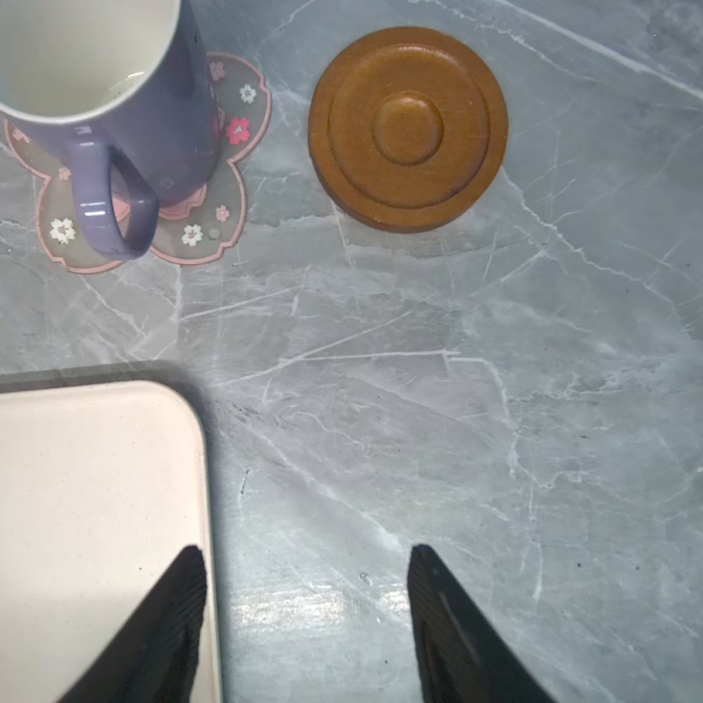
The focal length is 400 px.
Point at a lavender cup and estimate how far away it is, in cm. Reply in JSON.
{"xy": [145, 130], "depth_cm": 15.8}
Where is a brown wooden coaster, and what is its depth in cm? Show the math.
Pixel: (407, 118)
Edge pixels: (309, 129), (507, 129)
Size in the image = 507 − 309 = 198 px
Real size ≈ 11.0 cm
Distance from the camera = focal length × real size / size in the image = 400 × 11.0 / 198 = 22.2 cm
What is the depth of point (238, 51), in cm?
23.7
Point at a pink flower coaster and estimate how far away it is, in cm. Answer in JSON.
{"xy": [200, 225], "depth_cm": 22.6}
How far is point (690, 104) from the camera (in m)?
0.23
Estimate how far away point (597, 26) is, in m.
0.23
